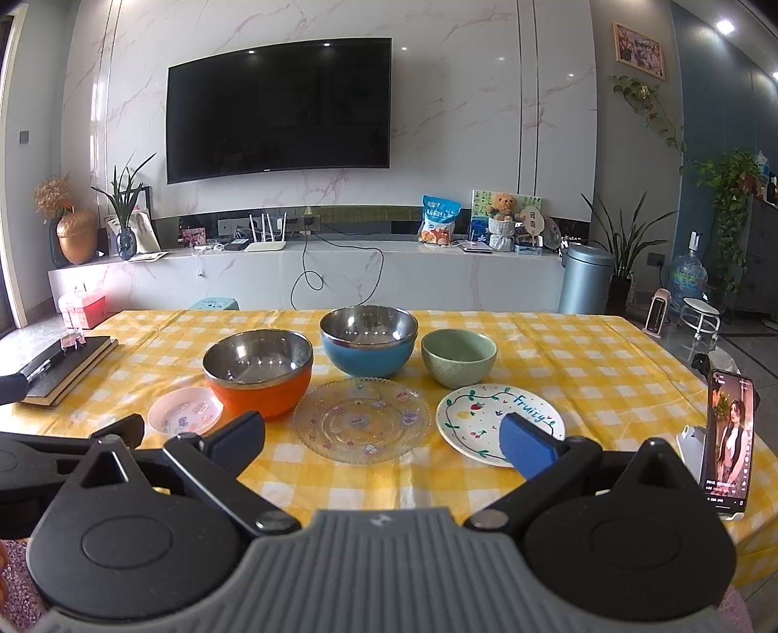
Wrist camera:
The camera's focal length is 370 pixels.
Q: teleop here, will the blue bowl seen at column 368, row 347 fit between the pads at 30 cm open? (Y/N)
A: Y.
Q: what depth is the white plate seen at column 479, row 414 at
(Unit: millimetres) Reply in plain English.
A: The camera is separated from the white plate seen at column 479, row 414 by 402 mm.
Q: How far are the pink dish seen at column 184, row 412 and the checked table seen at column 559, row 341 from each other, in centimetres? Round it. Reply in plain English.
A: Straight-line distance, the pink dish seen at column 184, row 412 to the checked table seen at column 559, row 341: 59 cm.
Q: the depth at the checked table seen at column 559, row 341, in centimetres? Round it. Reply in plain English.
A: The checked table seen at column 559, row 341 appears at a camera distance of 58 cm.
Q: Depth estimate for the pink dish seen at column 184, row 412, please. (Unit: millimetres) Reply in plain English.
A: In this image, the depth of the pink dish seen at column 184, row 412 is roughly 387 mm.
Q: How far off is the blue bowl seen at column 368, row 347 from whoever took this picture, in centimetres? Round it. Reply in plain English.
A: The distance from the camera to the blue bowl seen at column 368, row 347 is 42 cm.
